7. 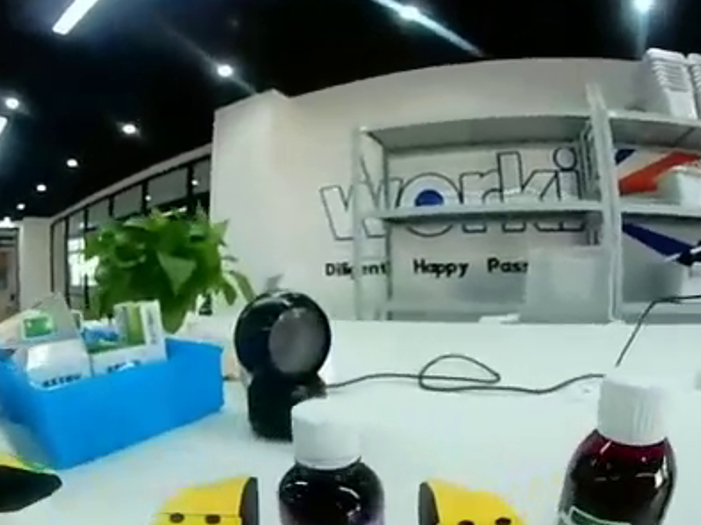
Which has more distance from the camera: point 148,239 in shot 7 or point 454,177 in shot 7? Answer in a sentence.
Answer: Of point 454,177 in shot 7 and point 148,239 in shot 7, the camera is farther from point 454,177 in shot 7.
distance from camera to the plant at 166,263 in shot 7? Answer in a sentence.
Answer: The depth of the plant at 166,263 in shot 7 is 57.7 centimeters.
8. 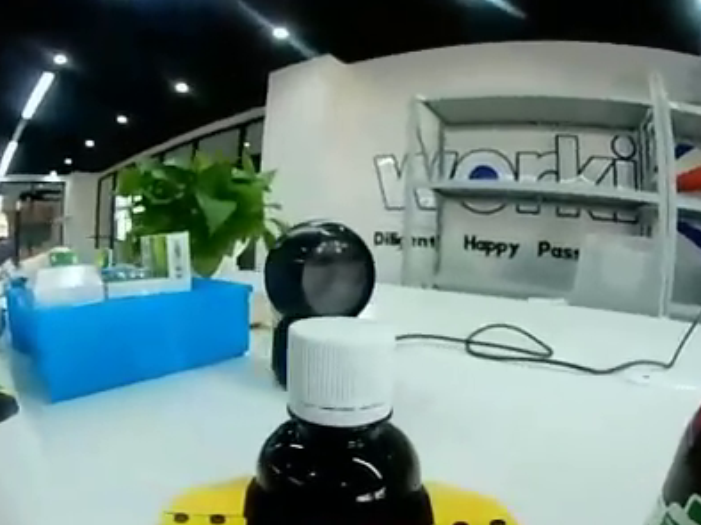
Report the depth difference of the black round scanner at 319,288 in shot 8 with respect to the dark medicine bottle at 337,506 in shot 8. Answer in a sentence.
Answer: The black round scanner at 319,288 in shot 8 is farther from the camera than the dark medicine bottle at 337,506 in shot 8 by 21.5 centimeters.
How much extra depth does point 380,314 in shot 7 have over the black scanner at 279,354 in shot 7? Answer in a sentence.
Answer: Seen from the camera, point 380,314 in shot 7 lies further off than the black scanner at 279,354 in shot 7 by about 230.5 centimeters.
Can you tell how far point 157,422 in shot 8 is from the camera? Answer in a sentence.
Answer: In camera coordinates, point 157,422 in shot 8 has a depth of 21.3 centimeters.
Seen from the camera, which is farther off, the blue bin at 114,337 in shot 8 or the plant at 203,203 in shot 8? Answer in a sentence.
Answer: Ranking the blue bin at 114,337 in shot 8 and the plant at 203,203 in shot 8 by depth, the farther comes out as the plant.
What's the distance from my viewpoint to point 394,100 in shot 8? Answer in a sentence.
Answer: Relative to the camera, point 394,100 in shot 8 sits at a depth of 286.4 centimeters.
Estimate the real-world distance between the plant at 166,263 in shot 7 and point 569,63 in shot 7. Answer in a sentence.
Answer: A straight line from the plant at 166,263 in shot 7 to point 569,63 in shot 7 would be 307.6 centimeters long.
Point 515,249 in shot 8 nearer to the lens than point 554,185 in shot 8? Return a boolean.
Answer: false
